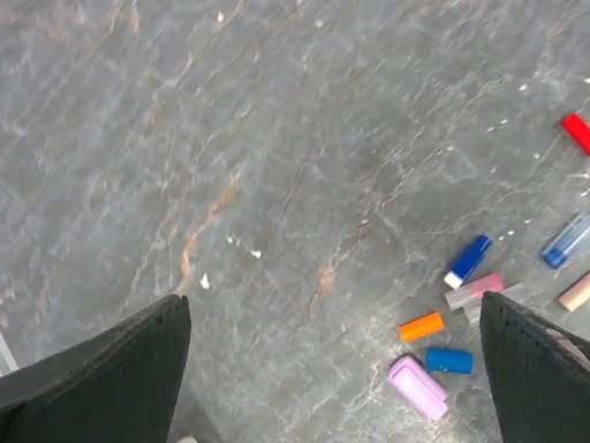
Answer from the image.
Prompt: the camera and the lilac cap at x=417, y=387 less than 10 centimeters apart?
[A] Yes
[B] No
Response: B

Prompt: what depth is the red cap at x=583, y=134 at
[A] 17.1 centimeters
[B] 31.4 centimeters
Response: B

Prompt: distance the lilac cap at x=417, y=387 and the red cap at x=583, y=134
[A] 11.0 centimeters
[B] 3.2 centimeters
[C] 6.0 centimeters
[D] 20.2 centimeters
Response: D

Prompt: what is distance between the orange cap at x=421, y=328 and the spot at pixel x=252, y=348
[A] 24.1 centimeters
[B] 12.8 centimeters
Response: B

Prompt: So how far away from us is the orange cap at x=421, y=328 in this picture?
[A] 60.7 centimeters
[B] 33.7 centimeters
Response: B

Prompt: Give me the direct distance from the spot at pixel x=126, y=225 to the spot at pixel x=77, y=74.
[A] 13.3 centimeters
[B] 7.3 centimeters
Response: A

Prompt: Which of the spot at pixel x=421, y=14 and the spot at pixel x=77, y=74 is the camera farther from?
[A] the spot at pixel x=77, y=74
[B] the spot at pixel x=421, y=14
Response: A

